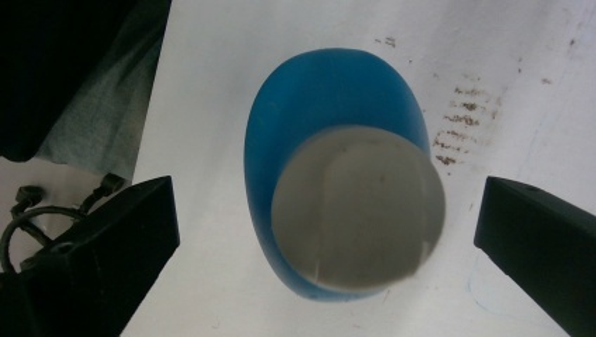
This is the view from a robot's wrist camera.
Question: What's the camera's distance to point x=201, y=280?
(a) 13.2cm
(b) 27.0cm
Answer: (b) 27.0cm

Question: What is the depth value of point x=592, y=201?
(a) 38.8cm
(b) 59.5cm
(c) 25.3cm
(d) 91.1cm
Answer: (c) 25.3cm

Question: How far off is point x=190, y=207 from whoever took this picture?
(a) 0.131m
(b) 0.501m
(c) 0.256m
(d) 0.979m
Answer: (c) 0.256m

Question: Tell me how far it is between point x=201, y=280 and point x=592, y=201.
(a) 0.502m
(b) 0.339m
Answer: (b) 0.339m

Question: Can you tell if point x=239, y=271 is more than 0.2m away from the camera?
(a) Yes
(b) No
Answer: (a) Yes

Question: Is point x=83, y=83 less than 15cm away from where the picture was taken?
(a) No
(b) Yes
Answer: (a) No

